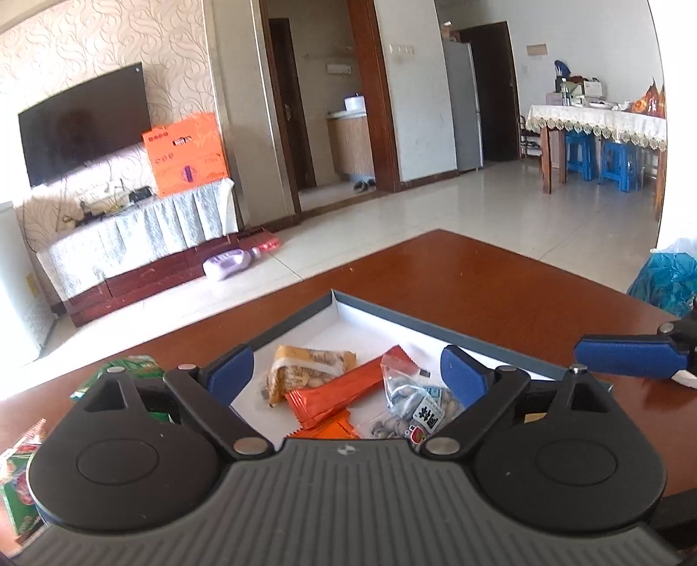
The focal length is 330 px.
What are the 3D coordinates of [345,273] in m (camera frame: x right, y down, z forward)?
(0.002, 0.001, 0.504)

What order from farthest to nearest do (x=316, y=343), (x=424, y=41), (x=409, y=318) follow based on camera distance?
(x=424, y=41) > (x=316, y=343) > (x=409, y=318)

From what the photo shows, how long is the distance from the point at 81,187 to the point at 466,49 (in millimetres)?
3961

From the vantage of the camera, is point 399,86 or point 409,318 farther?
point 399,86

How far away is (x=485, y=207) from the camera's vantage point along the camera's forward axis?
222.5 centimetres

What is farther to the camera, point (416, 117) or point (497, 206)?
point (416, 117)

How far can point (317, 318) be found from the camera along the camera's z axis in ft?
1.186

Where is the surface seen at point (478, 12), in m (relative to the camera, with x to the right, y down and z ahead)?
(2.028, -3.940, 3.390)

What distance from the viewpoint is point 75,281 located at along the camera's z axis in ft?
4.619

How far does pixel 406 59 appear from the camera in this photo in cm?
254.1

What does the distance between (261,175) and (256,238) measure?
0.488 meters

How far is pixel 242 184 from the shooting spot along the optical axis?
85.67 inches

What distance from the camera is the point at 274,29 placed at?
2.951 m

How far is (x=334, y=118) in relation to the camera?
353.5 cm

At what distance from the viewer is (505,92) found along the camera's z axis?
12.225 feet

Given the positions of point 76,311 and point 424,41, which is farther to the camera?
point 424,41

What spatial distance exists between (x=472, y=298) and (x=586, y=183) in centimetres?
346.7

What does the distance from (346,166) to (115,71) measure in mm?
2770

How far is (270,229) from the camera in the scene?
7.820ft

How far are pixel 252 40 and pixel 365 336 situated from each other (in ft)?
7.775

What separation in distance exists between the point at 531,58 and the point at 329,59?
110.13 inches

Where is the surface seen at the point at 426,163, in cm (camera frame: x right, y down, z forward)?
(81.9, -109.7, 305.4)

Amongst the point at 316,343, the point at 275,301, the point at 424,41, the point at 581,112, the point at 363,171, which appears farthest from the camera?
the point at 363,171
